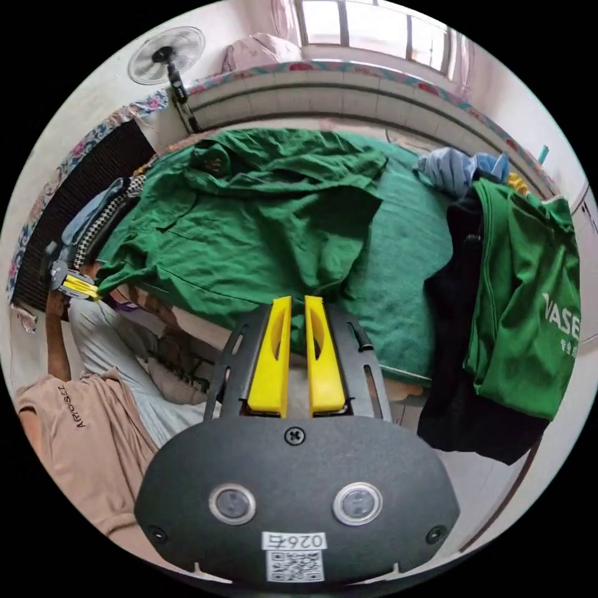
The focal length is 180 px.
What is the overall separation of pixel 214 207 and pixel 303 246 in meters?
0.287

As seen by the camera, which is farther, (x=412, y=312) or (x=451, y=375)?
(x=412, y=312)

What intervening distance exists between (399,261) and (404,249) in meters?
0.038

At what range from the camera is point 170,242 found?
14.43 inches

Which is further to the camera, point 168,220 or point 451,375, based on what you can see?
point 168,220

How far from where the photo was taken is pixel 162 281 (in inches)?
12.46

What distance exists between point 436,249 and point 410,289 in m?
0.151

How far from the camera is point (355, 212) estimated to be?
32.9cm

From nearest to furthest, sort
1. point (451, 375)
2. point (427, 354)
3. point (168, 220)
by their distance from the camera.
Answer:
point (451, 375) → point (427, 354) → point (168, 220)

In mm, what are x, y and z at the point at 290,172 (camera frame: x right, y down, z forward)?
(-30, -367, 411)

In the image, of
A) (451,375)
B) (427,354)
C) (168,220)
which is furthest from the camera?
(168,220)

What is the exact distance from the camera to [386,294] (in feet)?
1.008

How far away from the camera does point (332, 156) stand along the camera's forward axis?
0.419 metres

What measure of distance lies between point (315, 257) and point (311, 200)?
0.138m

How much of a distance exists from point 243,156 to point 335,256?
0.481m

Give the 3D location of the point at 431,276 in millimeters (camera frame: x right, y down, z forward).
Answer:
(261, -55, 293)

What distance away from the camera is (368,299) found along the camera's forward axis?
30.7 cm

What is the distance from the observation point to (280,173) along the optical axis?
42.1 centimetres

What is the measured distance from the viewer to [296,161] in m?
0.391

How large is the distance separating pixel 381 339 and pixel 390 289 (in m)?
0.099

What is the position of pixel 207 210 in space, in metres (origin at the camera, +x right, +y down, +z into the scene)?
(-0.250, -0.250, 0.390)

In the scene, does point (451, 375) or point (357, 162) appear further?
point (357, 162)

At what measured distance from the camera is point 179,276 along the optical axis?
32.5cm
